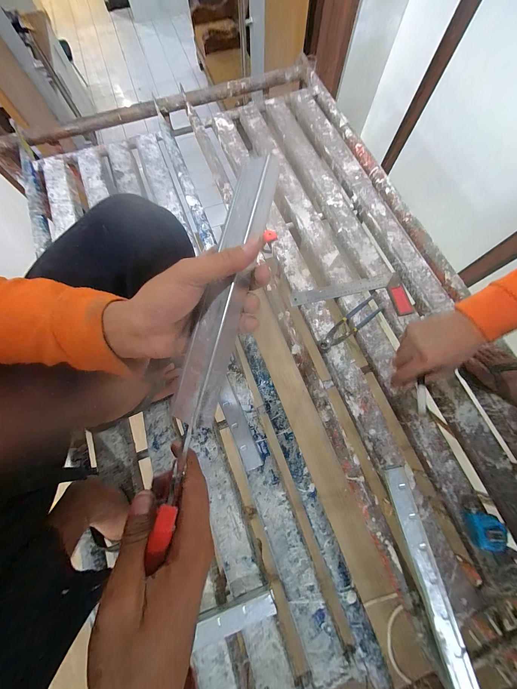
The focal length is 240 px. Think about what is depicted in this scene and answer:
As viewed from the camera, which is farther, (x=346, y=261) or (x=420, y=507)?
(x=346, y=261)

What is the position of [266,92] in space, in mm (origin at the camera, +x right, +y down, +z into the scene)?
(33, -1015, 957)

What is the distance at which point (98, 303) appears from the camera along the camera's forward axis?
0.676 feet

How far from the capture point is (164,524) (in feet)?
0.557

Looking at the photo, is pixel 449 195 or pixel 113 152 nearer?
pixel 113 152

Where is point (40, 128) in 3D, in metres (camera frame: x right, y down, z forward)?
(-0.755, -0.750, 0.824)

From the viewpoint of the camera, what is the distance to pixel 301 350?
0.598 m

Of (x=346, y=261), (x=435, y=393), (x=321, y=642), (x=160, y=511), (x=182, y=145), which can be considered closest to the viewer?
(x=160, y=511)

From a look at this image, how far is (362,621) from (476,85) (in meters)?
2.190

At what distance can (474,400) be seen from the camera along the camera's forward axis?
56.6 cm

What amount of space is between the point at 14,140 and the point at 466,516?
5.577 feet

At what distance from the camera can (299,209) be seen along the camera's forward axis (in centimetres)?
72.1

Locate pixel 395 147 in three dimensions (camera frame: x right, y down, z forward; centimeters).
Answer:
(85.1, -122.4, 147.7)

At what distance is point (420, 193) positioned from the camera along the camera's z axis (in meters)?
1.491

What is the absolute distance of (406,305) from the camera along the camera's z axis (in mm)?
613

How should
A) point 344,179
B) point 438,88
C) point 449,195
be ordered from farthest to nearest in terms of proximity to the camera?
point 449,195 → point 438,88 → point 344,179

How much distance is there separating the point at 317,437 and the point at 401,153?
2107mm

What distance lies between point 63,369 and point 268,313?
1982 mm

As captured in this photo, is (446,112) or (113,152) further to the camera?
(446,112)

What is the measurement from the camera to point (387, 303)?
632 millimetres

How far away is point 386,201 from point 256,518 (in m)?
0.960

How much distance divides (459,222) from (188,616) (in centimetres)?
220.0

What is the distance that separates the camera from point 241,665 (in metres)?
0.443
